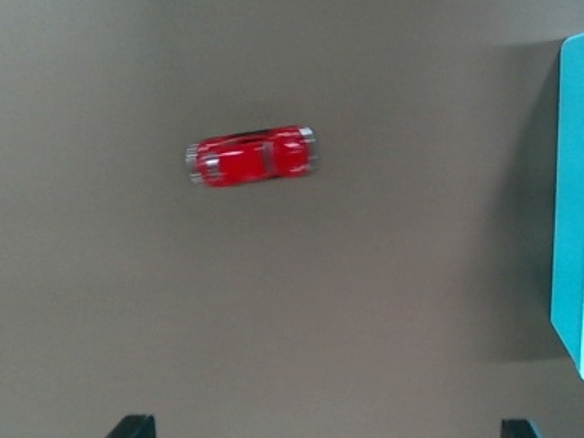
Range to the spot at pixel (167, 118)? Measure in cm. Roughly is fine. 57
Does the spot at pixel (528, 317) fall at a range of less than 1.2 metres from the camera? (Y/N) Y
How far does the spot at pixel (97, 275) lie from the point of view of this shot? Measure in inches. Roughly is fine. 24
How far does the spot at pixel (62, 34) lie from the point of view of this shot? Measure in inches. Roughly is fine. 22
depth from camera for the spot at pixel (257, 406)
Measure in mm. 646
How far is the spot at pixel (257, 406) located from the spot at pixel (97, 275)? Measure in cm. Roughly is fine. 22
